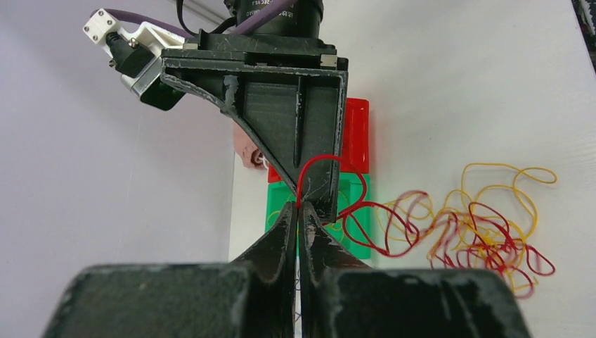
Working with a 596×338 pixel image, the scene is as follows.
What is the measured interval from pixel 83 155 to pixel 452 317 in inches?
29.38

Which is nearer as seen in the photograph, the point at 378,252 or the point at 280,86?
the point at 280,86

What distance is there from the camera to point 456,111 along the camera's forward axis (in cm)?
39.6

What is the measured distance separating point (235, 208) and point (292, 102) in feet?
2.086

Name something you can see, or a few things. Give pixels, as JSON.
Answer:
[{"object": "red strand", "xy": [322, 156]}]

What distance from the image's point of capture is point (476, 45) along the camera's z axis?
1.290ft

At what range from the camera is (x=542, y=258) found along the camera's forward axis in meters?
0.302

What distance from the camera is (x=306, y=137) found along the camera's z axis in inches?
6.56

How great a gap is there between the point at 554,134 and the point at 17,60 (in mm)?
873

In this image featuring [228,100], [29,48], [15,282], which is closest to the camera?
[228,100]

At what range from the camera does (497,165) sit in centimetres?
34.8

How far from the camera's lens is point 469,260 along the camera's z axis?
350 mm

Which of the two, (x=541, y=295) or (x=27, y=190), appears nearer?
(x=541, y=295)

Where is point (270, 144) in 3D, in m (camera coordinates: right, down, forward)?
(-0.018, -0.014, 0.168)

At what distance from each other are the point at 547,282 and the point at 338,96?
0.299 meters

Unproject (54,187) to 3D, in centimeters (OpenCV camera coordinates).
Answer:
(-47.3, 3.4, 57.1)

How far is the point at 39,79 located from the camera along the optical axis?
59.4 centimetres

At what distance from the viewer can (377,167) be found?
0.471 m
